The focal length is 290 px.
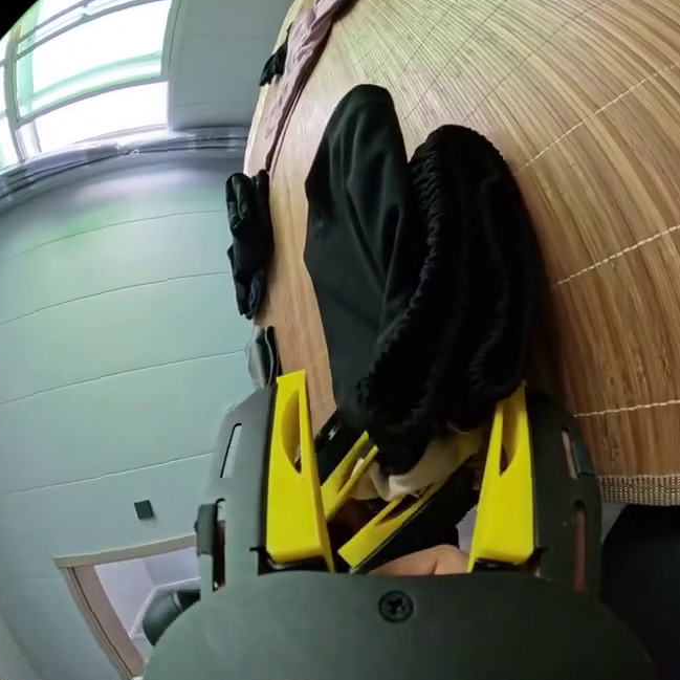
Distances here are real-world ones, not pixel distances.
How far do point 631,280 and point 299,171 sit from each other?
61.3 cm

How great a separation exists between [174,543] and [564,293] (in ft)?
6.399

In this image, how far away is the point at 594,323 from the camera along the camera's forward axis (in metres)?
0.103

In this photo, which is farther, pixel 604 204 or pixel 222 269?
pixel 222 269

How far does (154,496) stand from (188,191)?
215.2cm

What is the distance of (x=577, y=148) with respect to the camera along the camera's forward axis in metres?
0.098

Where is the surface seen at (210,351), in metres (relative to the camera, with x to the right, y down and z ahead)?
(-0.827, 0.053, 1.797)

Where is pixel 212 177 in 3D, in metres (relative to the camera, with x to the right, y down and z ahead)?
(-1.117, -1.367, 2.213)

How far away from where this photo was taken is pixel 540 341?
13.3cm

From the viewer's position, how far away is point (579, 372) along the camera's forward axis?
110mm

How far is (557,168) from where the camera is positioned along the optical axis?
0.367ft

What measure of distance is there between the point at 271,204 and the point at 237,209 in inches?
4.18

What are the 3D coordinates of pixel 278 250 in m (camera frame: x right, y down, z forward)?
(-0.169, -0.237, 0.774)

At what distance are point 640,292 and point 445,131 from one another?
12.7 cm

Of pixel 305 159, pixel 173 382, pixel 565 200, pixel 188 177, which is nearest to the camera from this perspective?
pixel 565 200

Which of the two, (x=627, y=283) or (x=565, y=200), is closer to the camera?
(x=627, y=283)

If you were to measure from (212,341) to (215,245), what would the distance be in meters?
0.723

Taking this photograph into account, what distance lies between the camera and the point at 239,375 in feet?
5.954

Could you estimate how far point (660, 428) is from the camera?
6.9cm

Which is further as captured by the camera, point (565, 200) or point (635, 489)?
point (565, 200)

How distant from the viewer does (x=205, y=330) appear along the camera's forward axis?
1.827 meters

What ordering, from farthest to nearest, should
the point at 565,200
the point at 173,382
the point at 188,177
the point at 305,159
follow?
the point at 188,177 > the point at 173,382 > the point at 305,159 > the point at 565,200

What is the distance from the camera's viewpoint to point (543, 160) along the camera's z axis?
0.119 meters
